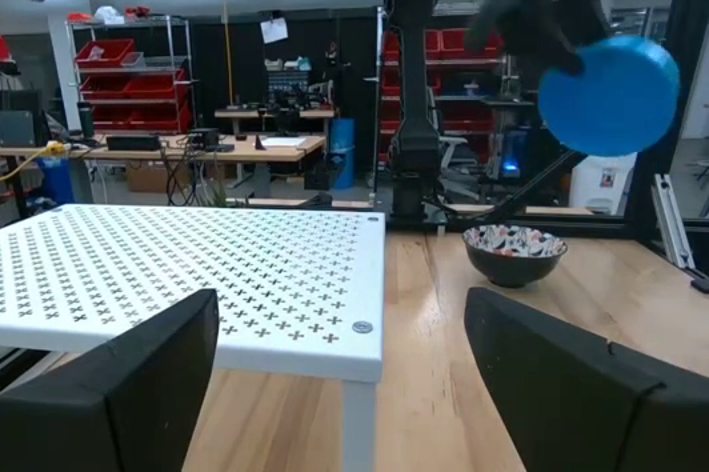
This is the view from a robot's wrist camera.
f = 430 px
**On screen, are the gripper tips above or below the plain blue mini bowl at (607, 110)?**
below

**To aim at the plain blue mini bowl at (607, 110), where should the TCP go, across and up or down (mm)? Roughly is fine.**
right: 273 mm, up: 30 mm

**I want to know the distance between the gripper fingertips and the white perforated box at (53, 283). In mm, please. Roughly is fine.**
220 mm

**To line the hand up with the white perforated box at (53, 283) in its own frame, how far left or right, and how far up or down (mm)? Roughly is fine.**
left: 163 mm, down: 59 mm

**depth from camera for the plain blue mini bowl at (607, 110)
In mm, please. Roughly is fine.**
406 mm

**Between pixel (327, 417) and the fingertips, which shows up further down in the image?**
pixel (327, 417)

